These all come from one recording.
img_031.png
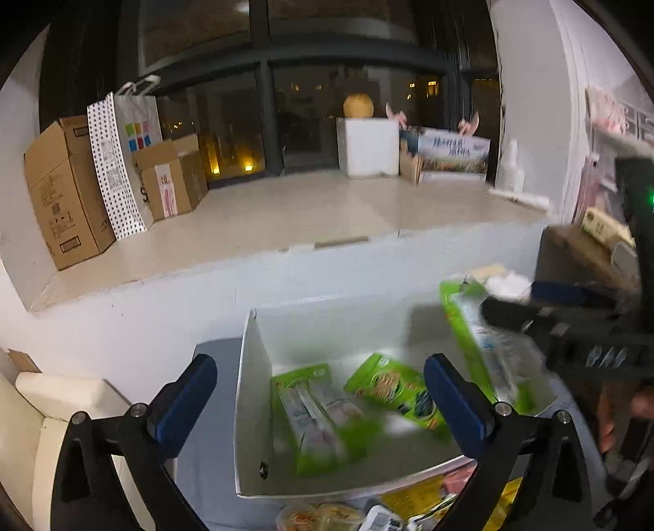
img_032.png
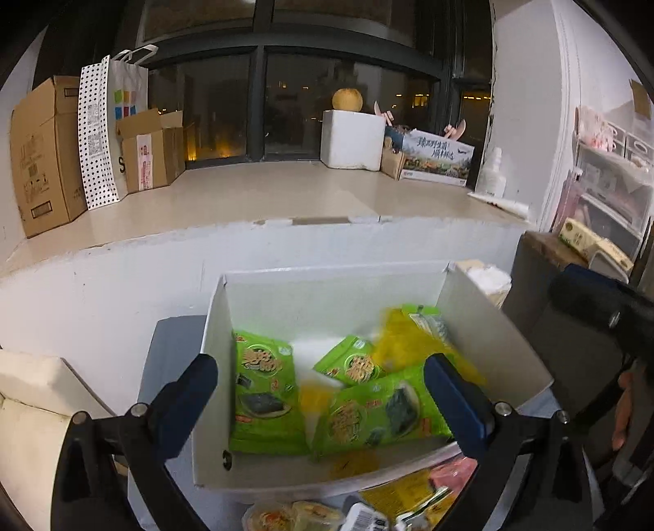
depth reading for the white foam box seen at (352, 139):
63.2 centimetres
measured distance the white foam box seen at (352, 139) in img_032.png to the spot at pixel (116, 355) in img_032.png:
81.0 centimetres
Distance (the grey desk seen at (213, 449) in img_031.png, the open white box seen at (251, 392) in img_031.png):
12.5 centimetres
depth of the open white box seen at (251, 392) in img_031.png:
22.3 centimetres
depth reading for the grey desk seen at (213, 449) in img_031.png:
24.3 centimetres
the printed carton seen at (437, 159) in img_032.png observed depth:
65.7 centimetres
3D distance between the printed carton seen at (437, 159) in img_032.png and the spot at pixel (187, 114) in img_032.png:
82.7 centimetres
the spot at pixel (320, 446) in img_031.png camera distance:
23.5 centimetres
